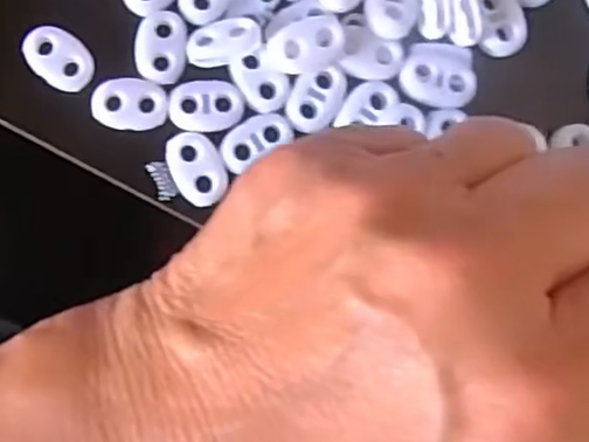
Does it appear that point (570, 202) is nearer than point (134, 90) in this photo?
Yes

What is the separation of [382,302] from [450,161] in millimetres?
35

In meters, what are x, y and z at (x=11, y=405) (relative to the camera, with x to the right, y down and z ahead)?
(-0.059, 0.039, 0.152)

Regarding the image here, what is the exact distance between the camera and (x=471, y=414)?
0.129 metres

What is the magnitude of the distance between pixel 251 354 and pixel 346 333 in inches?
0.74

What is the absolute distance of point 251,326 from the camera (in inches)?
5.76

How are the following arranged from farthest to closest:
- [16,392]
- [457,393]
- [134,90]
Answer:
[134,90] → [16,392] → [457,393]

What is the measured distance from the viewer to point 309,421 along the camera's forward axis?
0.455ft

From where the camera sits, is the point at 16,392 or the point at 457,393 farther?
the point at 16,392

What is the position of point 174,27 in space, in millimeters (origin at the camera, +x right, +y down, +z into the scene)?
(-36, -59, 224)

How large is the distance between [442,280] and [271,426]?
40mm

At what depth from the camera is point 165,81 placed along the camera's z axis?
0.223m

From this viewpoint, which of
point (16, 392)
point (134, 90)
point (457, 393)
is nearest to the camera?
point (457, 393)

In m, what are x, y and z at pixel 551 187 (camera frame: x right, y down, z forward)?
(0.046, -0.007, 0.150)

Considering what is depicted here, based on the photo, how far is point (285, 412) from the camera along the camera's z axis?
5.51 inches

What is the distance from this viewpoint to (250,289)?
0.494 ft

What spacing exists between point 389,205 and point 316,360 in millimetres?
31

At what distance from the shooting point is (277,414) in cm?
14.0

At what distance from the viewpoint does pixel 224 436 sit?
0.469 feet

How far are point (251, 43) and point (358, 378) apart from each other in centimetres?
12.0

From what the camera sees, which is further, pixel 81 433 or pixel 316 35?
pixel 316 35

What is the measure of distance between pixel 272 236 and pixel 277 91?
0.088m

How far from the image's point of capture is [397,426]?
0.438 ft
